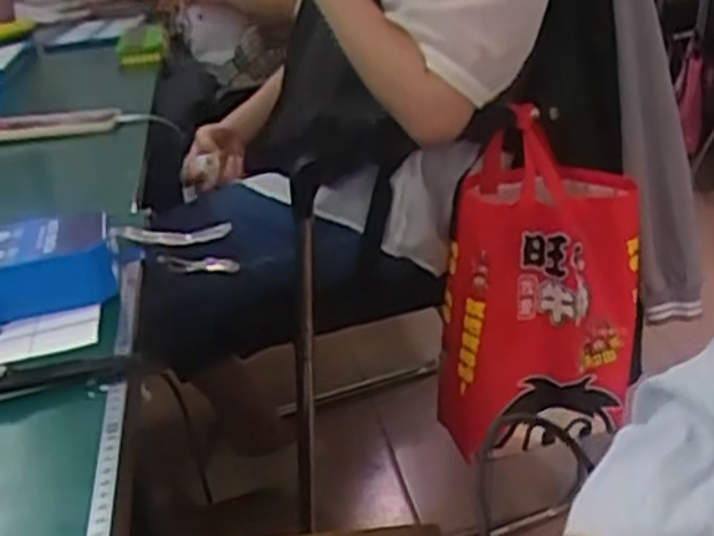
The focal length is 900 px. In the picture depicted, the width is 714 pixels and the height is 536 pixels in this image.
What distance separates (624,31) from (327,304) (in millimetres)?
510

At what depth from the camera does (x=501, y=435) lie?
1.216m

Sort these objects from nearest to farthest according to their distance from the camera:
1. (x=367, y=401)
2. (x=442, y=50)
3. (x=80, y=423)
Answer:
(x=80, y=423) → (x=442, y=50) → (x=367, y=401)

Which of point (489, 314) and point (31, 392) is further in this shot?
point (489, 314)

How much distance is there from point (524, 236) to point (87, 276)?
0.643m

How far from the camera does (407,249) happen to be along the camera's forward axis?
1.142 m

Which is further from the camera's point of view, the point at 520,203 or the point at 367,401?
the point at 367,401

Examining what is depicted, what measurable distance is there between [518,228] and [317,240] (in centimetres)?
25.7

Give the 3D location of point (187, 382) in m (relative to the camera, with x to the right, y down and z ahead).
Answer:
(-0.285, 0.193, 1.530)

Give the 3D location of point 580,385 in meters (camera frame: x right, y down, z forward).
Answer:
(0.303, 0.159, 1.200)

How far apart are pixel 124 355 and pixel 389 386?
1344 millimetres

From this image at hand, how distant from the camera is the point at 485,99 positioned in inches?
42.15

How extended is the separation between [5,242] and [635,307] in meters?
0.832

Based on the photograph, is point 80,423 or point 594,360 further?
point 594,360

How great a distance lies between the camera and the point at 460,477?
71.13 inches

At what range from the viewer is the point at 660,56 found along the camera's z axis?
116.2 cm

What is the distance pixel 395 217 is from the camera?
113.5 centimetres

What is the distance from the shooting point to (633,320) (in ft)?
3.955

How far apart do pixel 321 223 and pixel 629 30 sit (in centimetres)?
46.0

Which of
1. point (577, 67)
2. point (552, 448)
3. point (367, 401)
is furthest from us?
point (367, 401)

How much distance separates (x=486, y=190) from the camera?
1.190 metres

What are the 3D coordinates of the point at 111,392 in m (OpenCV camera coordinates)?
(-0.146, 0.074, 0.540)

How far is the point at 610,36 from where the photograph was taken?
1114 millimetres
